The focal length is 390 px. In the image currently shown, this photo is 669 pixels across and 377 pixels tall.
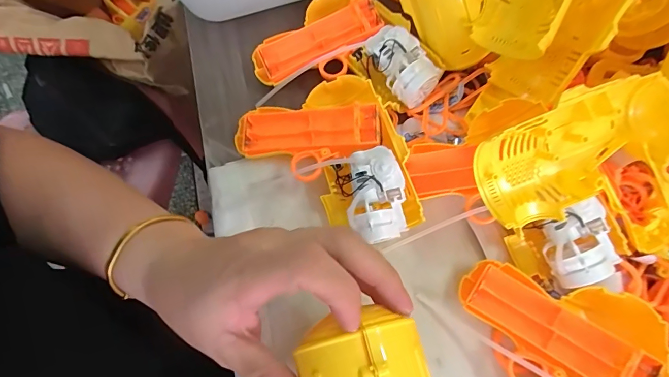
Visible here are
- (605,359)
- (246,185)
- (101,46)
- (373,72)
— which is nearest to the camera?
(605,359)

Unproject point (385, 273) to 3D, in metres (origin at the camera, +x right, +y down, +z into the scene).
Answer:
(0.024, 0.040, 0.180)

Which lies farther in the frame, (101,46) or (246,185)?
(101,46)

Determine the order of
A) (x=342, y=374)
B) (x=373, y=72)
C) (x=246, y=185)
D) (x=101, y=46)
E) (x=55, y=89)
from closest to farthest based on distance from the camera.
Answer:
(x=342, y=374)
(x=246, y=185)
(x=373, y=72)
(x=101, y=46)
(x=55, y=89)

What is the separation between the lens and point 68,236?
23.7 cm

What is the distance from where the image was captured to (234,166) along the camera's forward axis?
0.32 meters

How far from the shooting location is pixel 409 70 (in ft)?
1.00

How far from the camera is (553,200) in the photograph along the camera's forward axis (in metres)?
0.25

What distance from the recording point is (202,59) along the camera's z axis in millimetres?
364

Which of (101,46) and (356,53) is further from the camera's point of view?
(101,46)

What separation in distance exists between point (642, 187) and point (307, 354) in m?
0.28

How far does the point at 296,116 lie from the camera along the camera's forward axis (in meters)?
0.31

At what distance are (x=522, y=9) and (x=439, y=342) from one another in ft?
0.82

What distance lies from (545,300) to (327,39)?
0.27 meters

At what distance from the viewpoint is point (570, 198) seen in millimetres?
244

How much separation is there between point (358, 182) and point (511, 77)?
0.538 ft

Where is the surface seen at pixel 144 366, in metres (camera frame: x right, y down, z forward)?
(-0.141, 0.133, 0.289)

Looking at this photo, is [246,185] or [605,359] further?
[246,185]

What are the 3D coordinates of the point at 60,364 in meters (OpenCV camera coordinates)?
(-0.190, 0.122, 0.268)

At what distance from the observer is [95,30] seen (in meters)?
0.61

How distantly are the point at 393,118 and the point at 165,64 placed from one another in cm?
40.8

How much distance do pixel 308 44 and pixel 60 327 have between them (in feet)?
0.95

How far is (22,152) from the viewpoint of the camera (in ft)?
0.86
